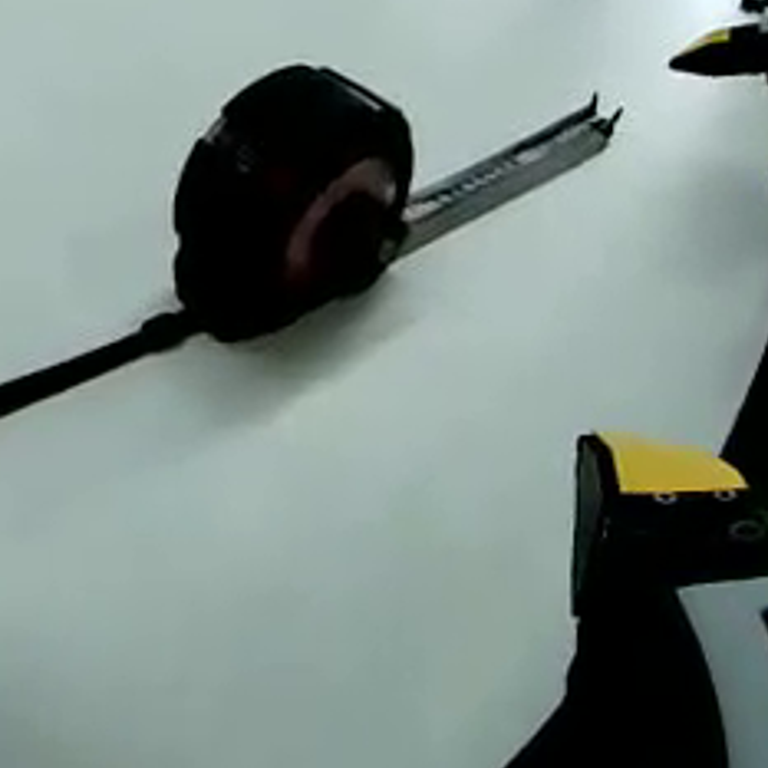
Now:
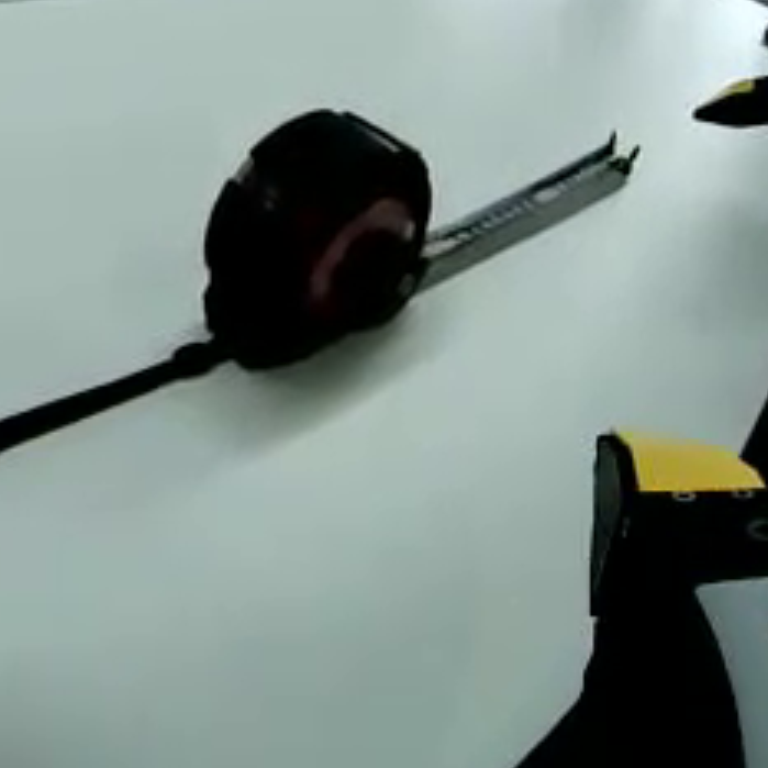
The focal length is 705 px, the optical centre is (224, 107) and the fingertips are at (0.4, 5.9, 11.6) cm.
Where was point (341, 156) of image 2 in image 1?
[319, 114]
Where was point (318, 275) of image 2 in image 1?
[295, 240]
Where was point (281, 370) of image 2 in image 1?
[257, 342]
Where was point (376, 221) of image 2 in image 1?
[356, 183]
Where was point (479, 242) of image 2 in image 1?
[460, 205]
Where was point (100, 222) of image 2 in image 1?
[67, 185]
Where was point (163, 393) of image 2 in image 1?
[133, 367]
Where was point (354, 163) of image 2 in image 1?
[333, 121]
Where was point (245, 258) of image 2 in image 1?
[217, 223]
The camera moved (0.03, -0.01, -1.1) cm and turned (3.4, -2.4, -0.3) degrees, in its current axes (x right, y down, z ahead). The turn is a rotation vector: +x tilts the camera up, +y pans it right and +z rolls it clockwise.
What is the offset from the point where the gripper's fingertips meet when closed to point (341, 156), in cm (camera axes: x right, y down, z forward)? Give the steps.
Match in image 1: (319, 114)
Lens distortion: small
With the camera's turn undone = (319, 114) rotated by (-3.4, 2.4, 0.3) degrees = (349, 157)
Shift in x = 349 - 341 = 8 px, too small to triangulate
Depth ≈ 22.5 cm
Right of the camera = (x - centre x) × depth / focal length = (341 - 224) × 22.5 / 705 = 3.7 cm
Down from the camera = (y - centre y) × depth / focal length = (156 - 107) × 22.5 / 705 = 1.6 cm
Offset = (right, down, depth) - fingertips = (3.7, 1.6, 22.5) - (0.4, 5.9, 11.6) = (3.3, -4.3, 10.9) cm
Between the fingers? no
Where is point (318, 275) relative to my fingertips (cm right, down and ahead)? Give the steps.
Match in image 1: (295, 240)
Lens distortion: too large to triangulate
Depth ≈ 22.3 cm
Right of the camera = (x - centre x) × depth / focal length = (318 - 224) × 22.3 / 705 = 3.0 cm
Down from the camera = (y - centre y) × depth / focal length = (275 - 107) × 22.3 / 705 = 5.3 cm
Offset = (right, down, depth) - fingertips = (3.0, 5.3, 22.3) - (0.4, 5.9, 11.6) = (2.6, -0.6, 10.7) cm
Between the fingers? no
